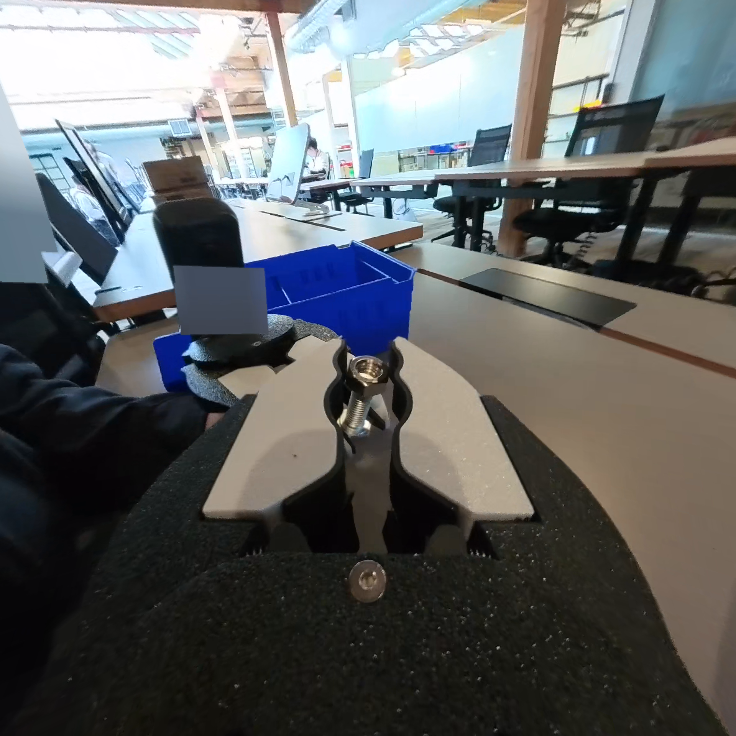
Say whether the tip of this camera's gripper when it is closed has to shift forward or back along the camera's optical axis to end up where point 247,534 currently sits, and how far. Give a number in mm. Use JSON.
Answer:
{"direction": "back", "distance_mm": 84}

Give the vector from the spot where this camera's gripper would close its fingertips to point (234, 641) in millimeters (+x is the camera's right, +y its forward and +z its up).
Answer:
(-18, -100, -48)

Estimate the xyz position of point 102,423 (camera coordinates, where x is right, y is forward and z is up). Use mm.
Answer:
(-214, 249, -44)

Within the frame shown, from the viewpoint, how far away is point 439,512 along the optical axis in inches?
2.54

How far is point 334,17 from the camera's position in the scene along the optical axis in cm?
482.2

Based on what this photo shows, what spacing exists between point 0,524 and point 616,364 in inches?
19.73

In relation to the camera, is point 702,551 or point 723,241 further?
point 723,241

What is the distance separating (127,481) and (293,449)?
0.263 meters

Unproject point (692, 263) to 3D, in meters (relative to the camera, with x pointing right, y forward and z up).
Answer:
(2.408, 2.289, 0.777)

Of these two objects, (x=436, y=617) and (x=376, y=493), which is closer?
(x=436, y=617)

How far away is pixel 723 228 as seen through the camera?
8.834 feet

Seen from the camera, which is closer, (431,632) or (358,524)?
(431,632)

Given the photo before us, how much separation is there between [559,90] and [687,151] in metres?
3.197

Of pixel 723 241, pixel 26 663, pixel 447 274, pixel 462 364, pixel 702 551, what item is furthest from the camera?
pixel 723 241

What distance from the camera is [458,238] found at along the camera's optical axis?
8.586 feet

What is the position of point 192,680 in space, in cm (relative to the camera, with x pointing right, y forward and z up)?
(-2.2, 3.9, -3.9)

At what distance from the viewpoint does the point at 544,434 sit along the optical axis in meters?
0.272

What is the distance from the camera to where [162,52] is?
15.214 feet

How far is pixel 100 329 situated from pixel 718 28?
430.0cm

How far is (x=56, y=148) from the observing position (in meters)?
4.230

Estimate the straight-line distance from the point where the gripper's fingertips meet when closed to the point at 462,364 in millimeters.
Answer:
255

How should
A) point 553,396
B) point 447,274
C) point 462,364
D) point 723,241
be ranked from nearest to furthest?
point 553,396, point 462,364, point 447,274, point 723,241

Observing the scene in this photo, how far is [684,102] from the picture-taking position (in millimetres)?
2559

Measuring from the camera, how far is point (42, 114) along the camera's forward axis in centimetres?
423.7

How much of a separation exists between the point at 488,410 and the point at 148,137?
713.4cm

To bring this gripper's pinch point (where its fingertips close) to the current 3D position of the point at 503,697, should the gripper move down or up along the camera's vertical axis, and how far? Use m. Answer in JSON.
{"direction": "down", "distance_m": 0.051}

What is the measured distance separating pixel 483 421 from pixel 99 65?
23.400 feet
